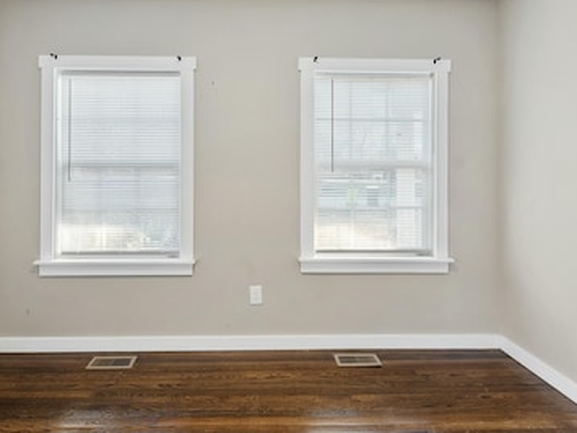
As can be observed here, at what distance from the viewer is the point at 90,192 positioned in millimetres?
3173

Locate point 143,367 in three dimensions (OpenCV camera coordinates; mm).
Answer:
(-929, 939, 3034)

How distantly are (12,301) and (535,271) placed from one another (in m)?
3.43

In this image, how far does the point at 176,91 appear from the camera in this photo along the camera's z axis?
123 inches

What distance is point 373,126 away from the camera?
10.9 ft

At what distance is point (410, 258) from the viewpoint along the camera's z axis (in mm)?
3390

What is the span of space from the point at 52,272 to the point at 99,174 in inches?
28.8

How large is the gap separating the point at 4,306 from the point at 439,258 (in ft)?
9.95

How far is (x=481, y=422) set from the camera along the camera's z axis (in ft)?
8.32

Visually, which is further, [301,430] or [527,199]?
[527,199]

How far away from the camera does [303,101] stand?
3.20 metres

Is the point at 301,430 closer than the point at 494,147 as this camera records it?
Yes

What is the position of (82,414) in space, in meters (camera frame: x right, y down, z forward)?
(-1.07, 1.00, 2.46)

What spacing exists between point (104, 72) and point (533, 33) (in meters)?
2.80

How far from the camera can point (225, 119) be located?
3.17 meters

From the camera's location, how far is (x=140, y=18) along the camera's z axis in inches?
120

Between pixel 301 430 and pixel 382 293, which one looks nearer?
pixel 301 430

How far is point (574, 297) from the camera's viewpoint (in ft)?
9.06

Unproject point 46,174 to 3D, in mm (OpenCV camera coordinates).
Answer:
(-1653, -287, 3071)

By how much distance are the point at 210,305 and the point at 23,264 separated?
131 centimetres

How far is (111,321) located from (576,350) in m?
2.83
